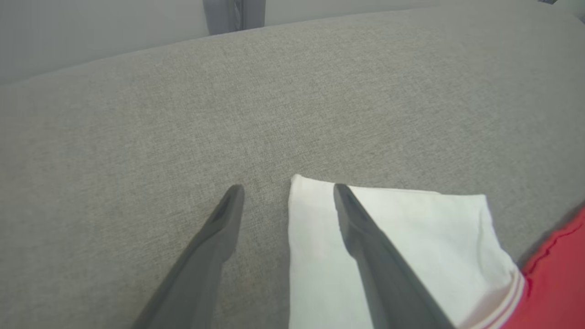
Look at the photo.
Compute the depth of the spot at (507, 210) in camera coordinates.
16.1 cm.
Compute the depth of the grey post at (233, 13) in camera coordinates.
43.8 cm.
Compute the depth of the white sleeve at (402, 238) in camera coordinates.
13.5 cm.
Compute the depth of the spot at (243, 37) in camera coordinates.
20.1 cm.
